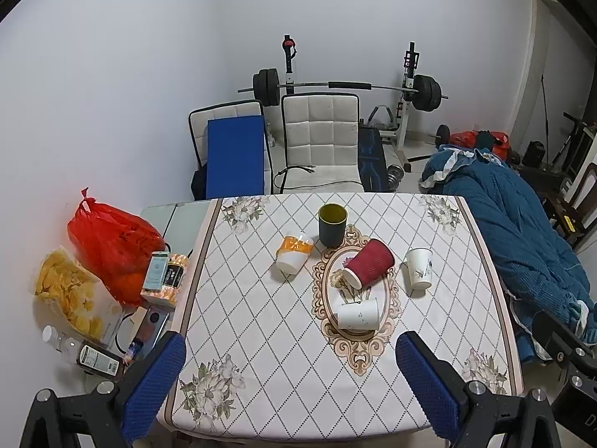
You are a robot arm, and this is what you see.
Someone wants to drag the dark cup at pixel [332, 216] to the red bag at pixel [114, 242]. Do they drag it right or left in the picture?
Left.
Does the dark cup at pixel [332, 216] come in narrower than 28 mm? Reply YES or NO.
NO.
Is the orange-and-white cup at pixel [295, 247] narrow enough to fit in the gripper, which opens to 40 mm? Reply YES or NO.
NO.
